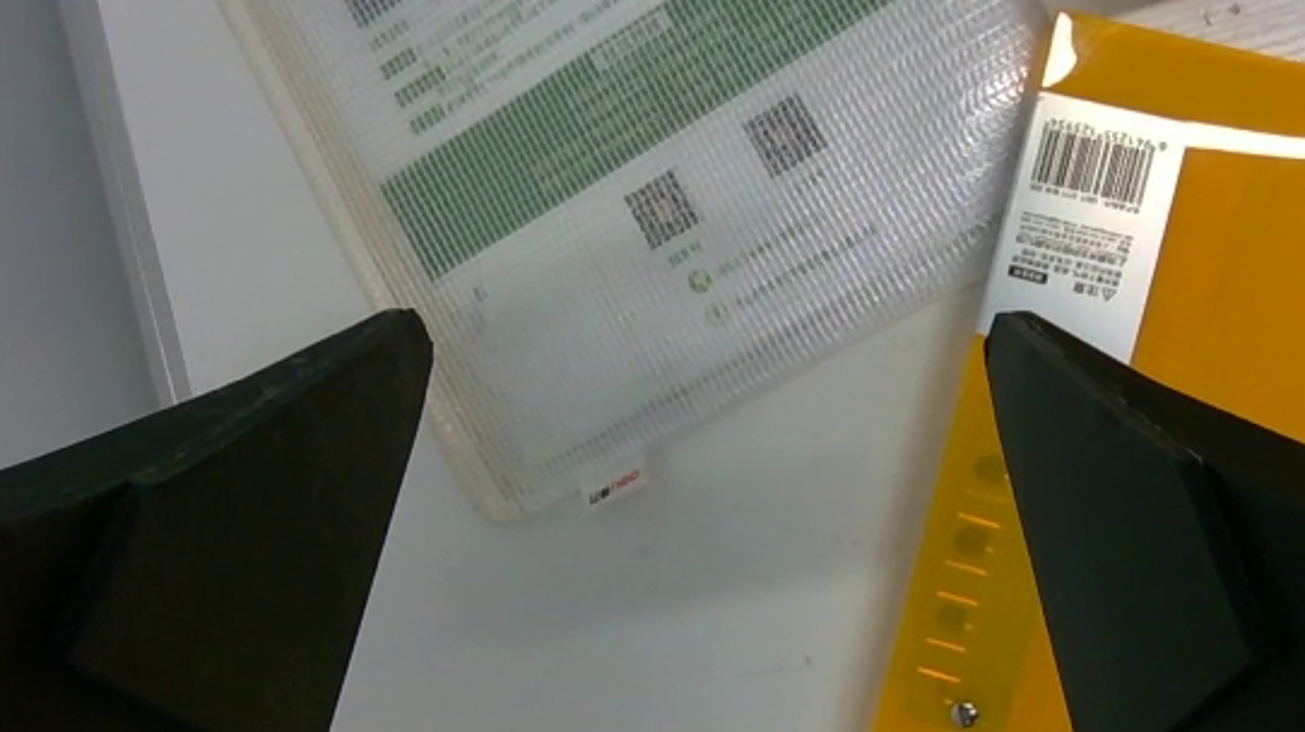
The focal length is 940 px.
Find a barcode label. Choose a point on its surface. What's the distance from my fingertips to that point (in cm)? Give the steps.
Where the fingertips would meet: pixel (703, 333), depth ≈ 14.9 cm
Barcode label: pixel (1106, 167), depth ≈ 25.6 cm
Ahead = object depth - fingertip depth = 25.6 - 14.9 = 10.7 cm
Right of the fingertips ≈ 10.6 cm
Down from the fingertips ≈ -3.3 cm
Total distance = √(ahead² + right² + down²) = √(10.7² + 10.6² + (-3.3)²) = 15.4 cm
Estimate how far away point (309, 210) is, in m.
0.329
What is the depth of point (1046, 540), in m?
0.123
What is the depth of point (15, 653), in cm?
6.7
